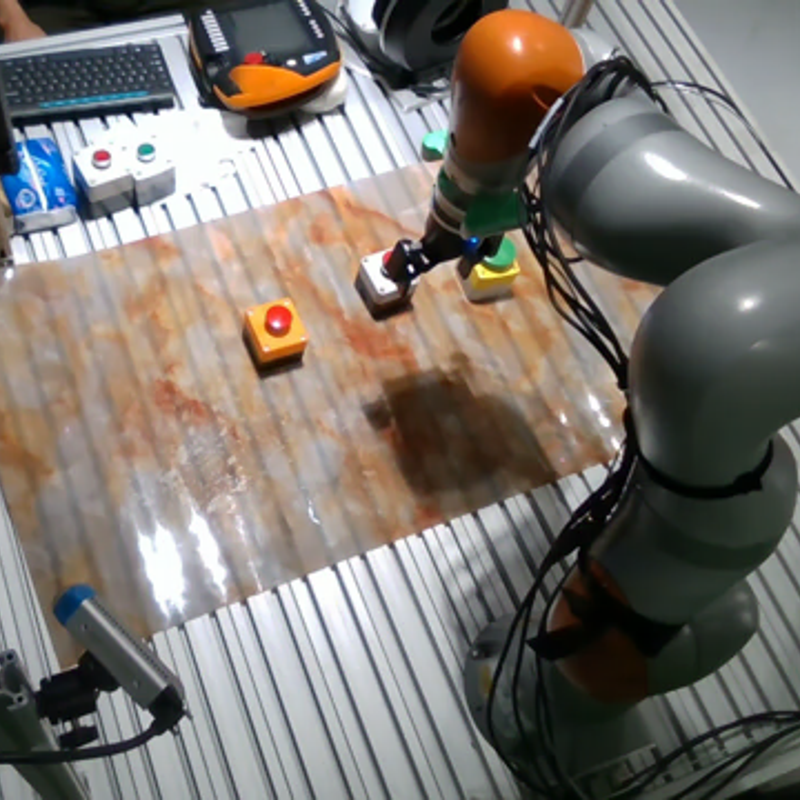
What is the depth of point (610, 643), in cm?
93.4
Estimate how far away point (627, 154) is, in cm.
83.6
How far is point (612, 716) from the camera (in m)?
0.994
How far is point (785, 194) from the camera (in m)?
0.795
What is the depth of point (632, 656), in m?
0.932
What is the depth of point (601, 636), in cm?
93.8
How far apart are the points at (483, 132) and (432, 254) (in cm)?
25.6
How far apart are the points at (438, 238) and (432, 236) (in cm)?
1.1
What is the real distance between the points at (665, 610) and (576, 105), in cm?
48.9
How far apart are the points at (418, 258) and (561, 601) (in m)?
0.486
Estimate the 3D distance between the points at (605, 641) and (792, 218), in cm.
40.8
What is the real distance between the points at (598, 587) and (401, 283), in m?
0.508
